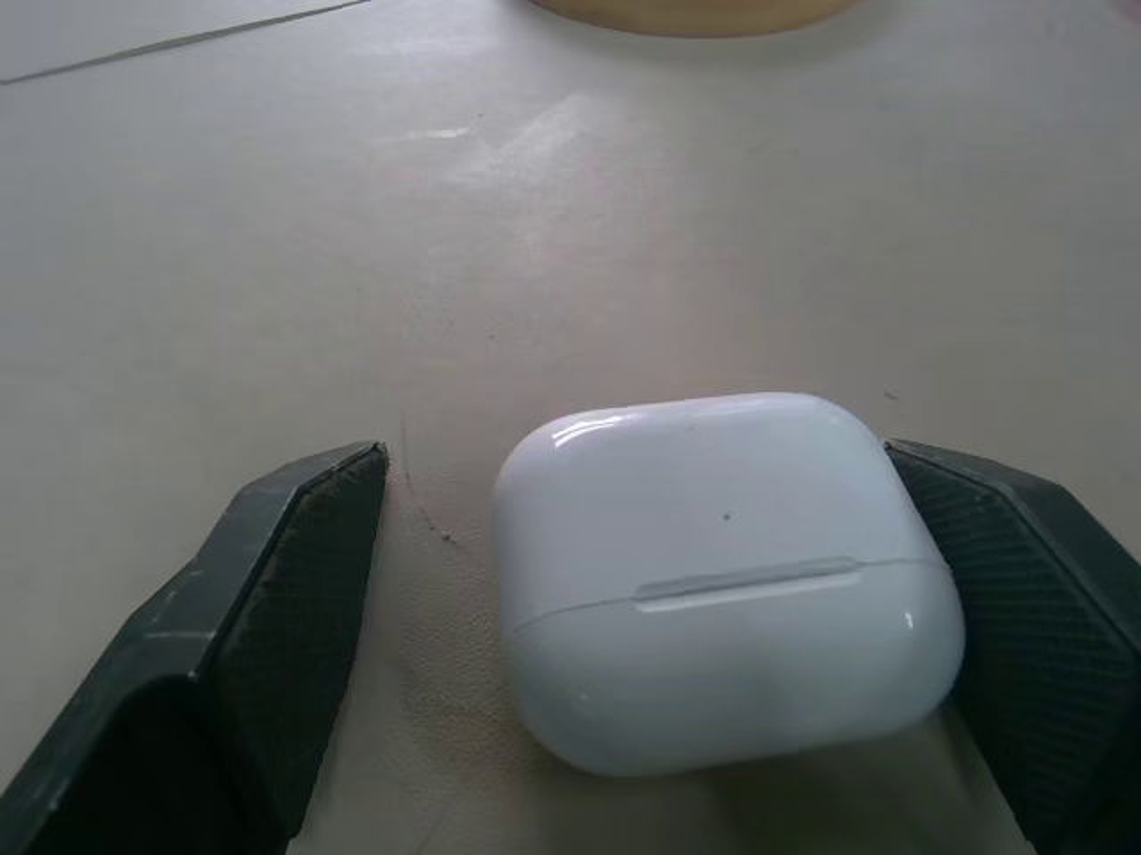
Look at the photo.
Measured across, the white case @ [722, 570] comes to 50 mm.
